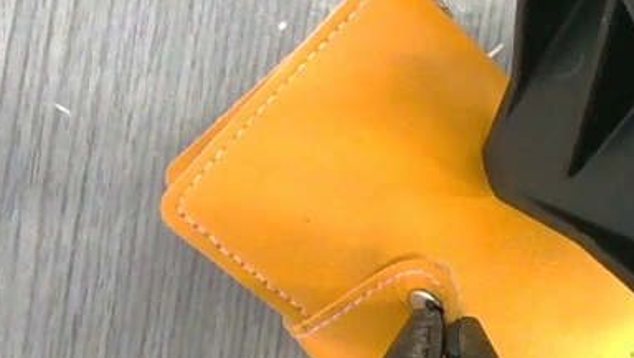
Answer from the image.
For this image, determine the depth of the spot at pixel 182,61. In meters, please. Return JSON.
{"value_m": 0.171}
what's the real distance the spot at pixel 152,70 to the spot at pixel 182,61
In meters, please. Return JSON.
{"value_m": 0.007}
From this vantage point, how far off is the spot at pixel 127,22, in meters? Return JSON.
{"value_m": 0.170}
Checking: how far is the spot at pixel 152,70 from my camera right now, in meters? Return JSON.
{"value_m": 0.170}
